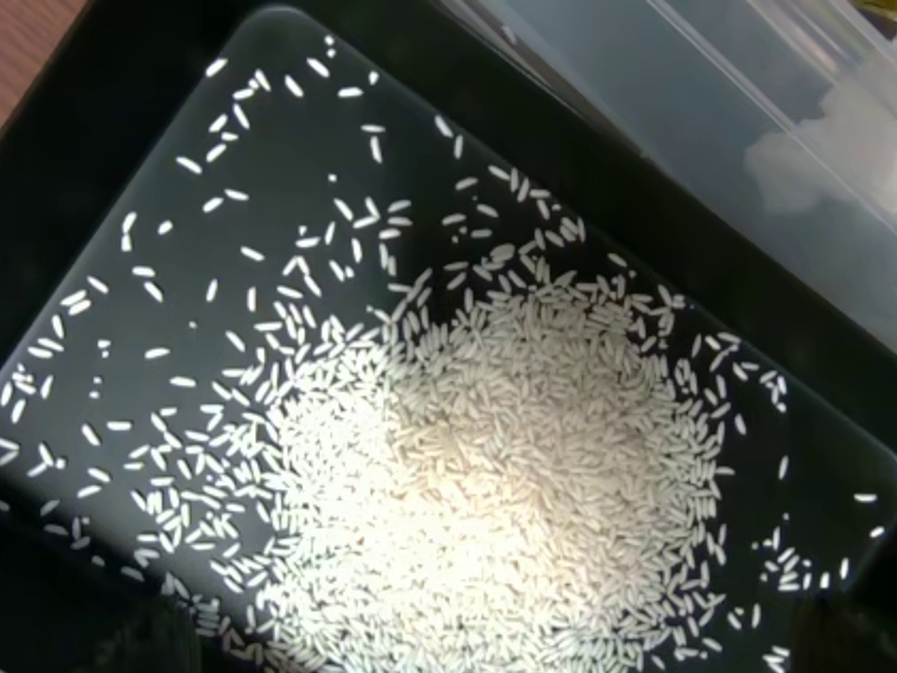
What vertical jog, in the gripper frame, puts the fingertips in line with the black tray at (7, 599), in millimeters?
Move 56 millimeters down.
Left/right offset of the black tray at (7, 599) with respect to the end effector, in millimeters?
Just about 124 millimeters left.
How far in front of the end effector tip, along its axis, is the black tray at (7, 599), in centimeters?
Roughly 6.4 centimeters.
